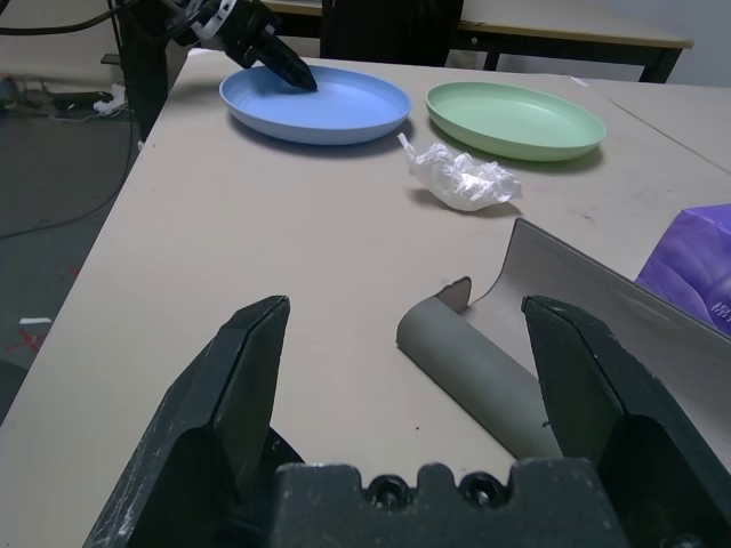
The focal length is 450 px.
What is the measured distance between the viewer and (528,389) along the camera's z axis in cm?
18.6

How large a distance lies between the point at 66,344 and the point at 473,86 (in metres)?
0.514

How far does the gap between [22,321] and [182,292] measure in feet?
4.687

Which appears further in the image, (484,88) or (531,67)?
(531,67)

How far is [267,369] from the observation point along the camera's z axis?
0.109 meters

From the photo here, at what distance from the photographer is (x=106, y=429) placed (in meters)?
0.176

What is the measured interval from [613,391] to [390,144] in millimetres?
382

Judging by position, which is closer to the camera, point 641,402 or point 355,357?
point 641,402

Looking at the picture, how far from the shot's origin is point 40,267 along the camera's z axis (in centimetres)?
151.8

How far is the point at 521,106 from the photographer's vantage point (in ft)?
1.799

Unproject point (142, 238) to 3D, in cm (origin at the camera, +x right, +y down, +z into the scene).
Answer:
(-13.2, -2.2, 27.3)

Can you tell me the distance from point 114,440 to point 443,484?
0.158 meters

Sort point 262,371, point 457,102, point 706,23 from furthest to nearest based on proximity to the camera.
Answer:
point 706,23 > point 457,102 > point 262,371

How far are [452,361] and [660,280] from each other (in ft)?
0.527

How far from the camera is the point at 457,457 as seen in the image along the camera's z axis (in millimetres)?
187

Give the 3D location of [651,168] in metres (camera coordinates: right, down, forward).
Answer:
(0.309, -0.112, 0.472)

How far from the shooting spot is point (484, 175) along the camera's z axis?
13.80 inches

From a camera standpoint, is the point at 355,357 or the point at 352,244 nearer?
the point at 355,357

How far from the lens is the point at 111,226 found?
278 mm

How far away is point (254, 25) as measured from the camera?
0.446 metres

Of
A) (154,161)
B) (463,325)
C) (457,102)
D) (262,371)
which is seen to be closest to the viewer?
(262,371)

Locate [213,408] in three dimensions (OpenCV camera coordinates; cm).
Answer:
(-2.6, 2.4, 7.9)

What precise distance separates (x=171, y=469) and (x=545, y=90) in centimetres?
72.4
